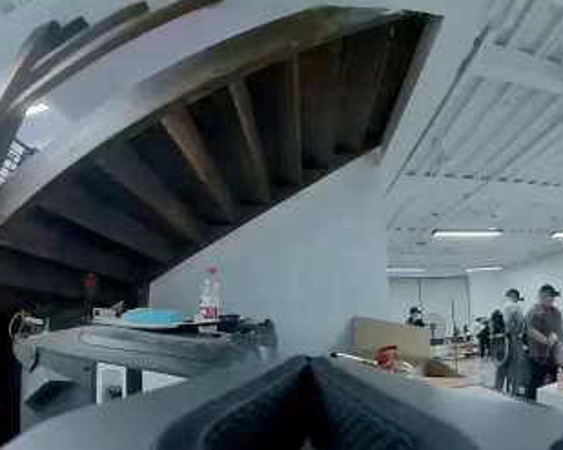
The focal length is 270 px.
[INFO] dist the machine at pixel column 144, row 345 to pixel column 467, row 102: 2.33 m.
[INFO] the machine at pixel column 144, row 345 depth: 0.59 m.
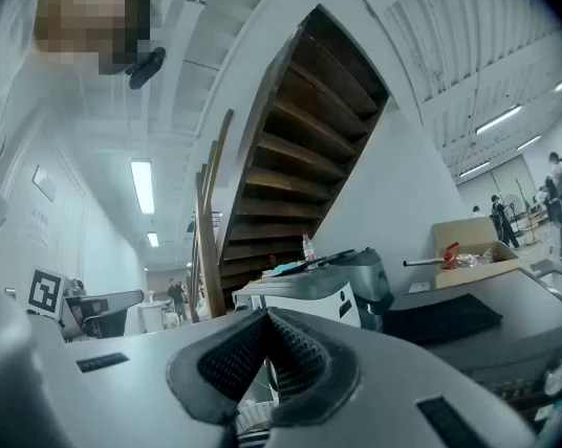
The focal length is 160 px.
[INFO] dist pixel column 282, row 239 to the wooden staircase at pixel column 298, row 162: 1.04 m.
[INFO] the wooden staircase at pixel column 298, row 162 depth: 1.29 m.
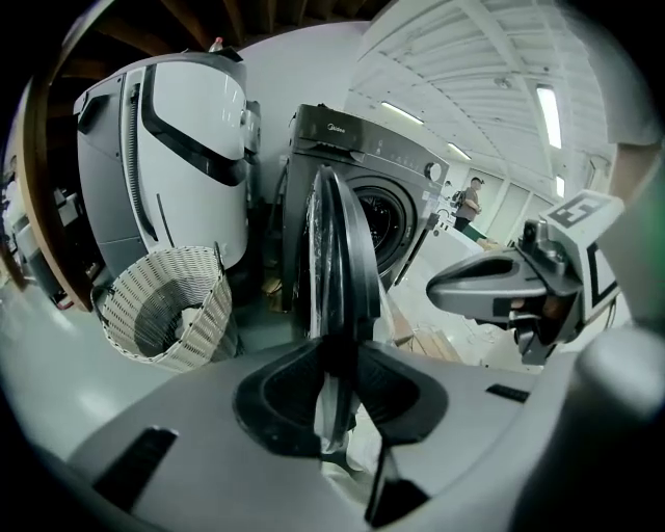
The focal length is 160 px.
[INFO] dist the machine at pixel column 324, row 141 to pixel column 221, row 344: 0.63 m.
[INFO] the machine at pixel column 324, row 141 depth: 0.35 m.
